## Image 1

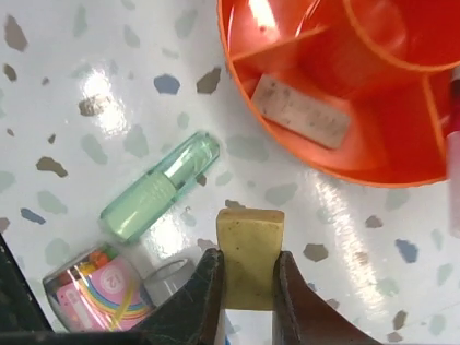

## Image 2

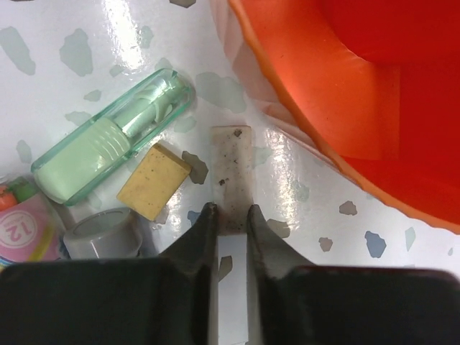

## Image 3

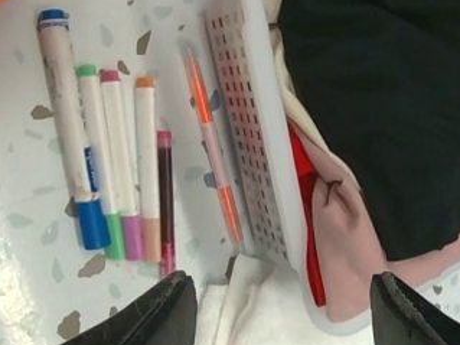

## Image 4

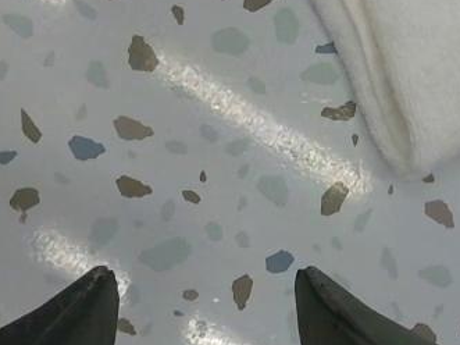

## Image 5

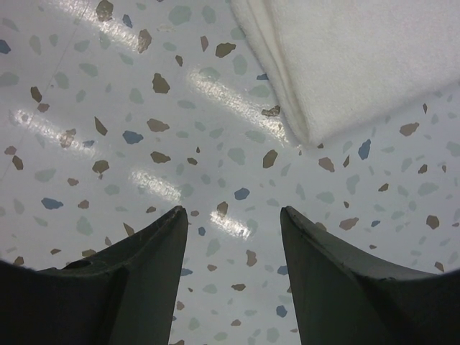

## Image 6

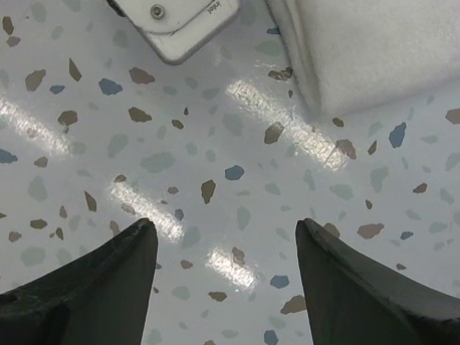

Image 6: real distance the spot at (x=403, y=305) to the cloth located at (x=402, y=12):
27.0 cm
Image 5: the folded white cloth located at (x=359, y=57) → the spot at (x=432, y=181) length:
17.0 cm
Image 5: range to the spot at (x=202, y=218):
29.2 cm
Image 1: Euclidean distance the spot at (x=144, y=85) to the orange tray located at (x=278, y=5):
9.2 cm
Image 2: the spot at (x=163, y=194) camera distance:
13.8 cm
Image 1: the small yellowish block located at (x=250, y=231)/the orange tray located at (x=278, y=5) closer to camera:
the small yellowish block
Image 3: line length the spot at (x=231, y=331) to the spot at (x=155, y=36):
21.5 cm
